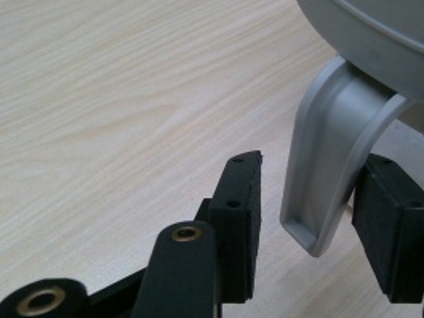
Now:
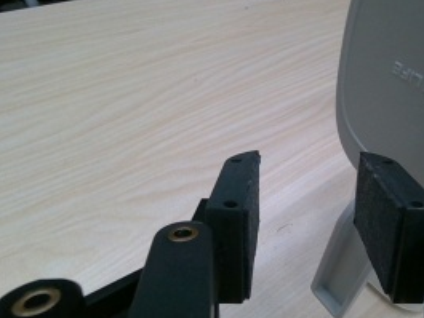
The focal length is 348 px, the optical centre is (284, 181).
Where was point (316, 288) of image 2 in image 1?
[286, 221]
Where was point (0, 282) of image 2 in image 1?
out of view
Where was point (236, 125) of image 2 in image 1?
[189, 44]
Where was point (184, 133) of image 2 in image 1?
[127, 58]
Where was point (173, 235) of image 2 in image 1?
on the gripper
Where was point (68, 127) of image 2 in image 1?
out of view
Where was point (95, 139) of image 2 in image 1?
[15, 72]
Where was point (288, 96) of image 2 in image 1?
[254, 8]
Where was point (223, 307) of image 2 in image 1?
hidden
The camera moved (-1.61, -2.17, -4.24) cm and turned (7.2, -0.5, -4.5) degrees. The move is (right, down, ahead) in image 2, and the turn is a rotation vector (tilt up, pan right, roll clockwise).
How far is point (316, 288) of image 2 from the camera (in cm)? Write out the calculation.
In image 1: (286, 221)
Lens distortion: small
Without the rotation = (286, 221) rotated by (-7.2, 0.5, 4.5) degrees = (284, 266)
Shift in x = 284 - 316 = -32 px
Pixels from centre = 284 - 284 = 0 px
Depth = (focal length · move right - pixels from centre · move ahead) / shift = (348 · (-1.61) - 0 · (-4.24)) / (-32) = (-560.28 - 0) / (-32) = -560.28 / (-32) = 17.5 cm
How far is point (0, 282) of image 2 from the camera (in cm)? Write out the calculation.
In image 1: out of view, so can't triangulate
Estimated depth ≈ 18.9 cm
